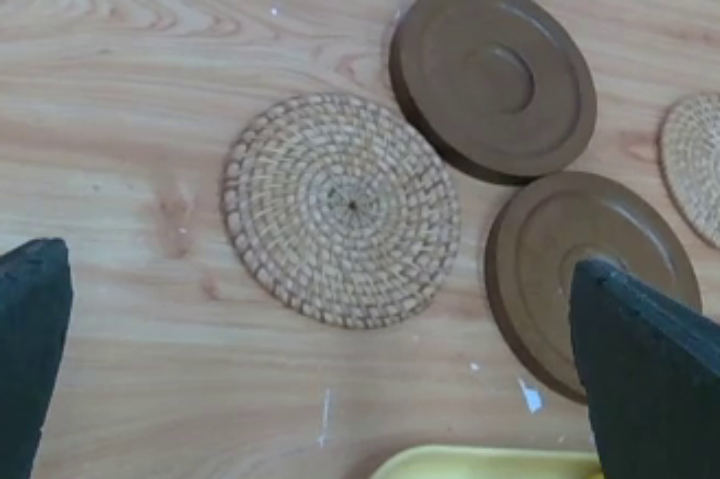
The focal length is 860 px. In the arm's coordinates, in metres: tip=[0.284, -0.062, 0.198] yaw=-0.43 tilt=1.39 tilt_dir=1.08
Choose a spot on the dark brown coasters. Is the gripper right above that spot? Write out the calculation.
Dark brown coasters: at (495, 78)
Spot straight below the gripper: (147, 455)
Error right in the picture: about 0.144 m
Error up in the picture: about 0.188 m
Picture right, in the arm's axes = (cos(yaw), sin(yaw)) = (cos(-0.43), sin(-0.43)) = (0.909, -0.417)
Picture up, in the arm's axes = (-sin(yaw), cos(yaw)) = (0.417, 0.909)
Move = error right * picture right + error up * picture up = 0.144 * (0.909, -0.417) + 0.188 * (0.417, 0.909) = (0.209, 0.111) m
Goal = tip + move = (0.284, -0.062) + (0.209, 0.111) = (0.493, 0.049) m
Length of the move = sqrt(0.209^2 + 0.111^2) = 0.237 m
Lined up (within 0.02 m)? 0.237 >= 0.02, so no
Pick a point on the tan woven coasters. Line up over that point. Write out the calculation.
Tan woven coasters: at (341, 207)
Spot straight below the gripper: (147, 455)
Error right in the picture: about 0.069 m
Error up in the picture: about 0.108 m
Picture right, in the arm's axes = (cos(yaw), sin(yaw)) = (cos(-0.43), sin(-0.43)) = (0.909, -0.417)
Picture up, in the arm's axes = (-sin(yaw), cos(yaw)) = (0.417, 0.909)
Move = error right * picture right + error up * picture up = 0.069 * (0.909, -0.417) + 0.108 * (0.417, 0.909) = (0.108, 0.069) m
Goal = tip + move = (0.284, -0.062) + (0.108, 0.069) = (0.392, 0.007) m
Length of the move = sqrt(0.108^2 + 0.069^2) = 0.128 m
Lined up already (within 0.02 m)? 0.128 >= 0.02, so no
